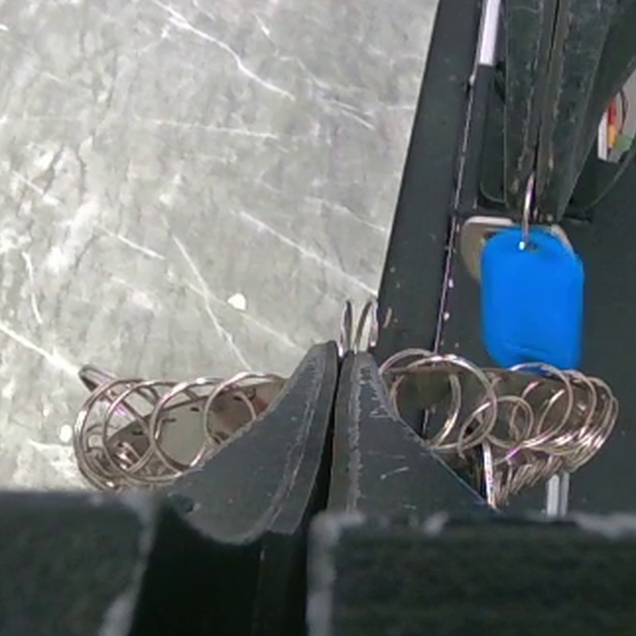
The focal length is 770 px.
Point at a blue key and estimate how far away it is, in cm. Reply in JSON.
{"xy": [532, 280], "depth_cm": 15.7}
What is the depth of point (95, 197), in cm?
44.0
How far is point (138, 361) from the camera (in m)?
0.39
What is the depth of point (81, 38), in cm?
50.3
